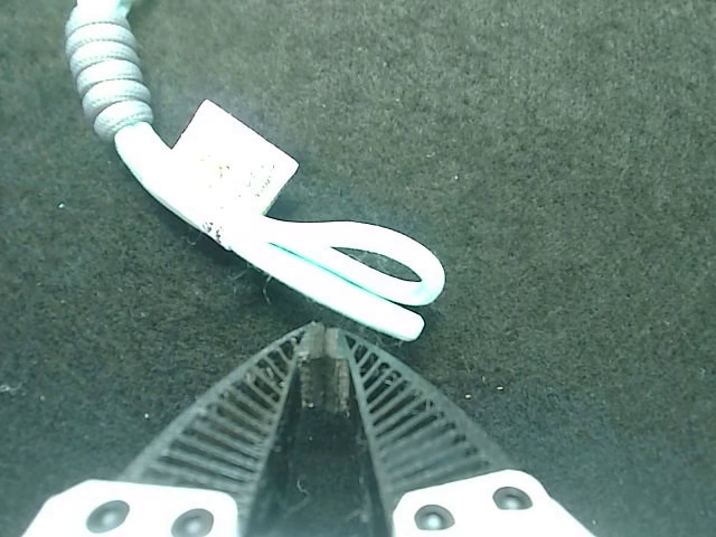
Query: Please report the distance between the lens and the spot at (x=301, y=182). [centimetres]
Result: I'd estimate 14.4 cm.
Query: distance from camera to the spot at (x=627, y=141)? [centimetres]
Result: Looks like 14.5 cm.
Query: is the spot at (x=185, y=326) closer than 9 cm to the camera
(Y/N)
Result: N
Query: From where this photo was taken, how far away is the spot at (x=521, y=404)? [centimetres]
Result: 13.9 cm.
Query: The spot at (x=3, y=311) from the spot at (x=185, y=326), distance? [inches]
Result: roughly 2.0 in
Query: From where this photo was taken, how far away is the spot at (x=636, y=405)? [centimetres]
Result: Approximately 13.9 cm.
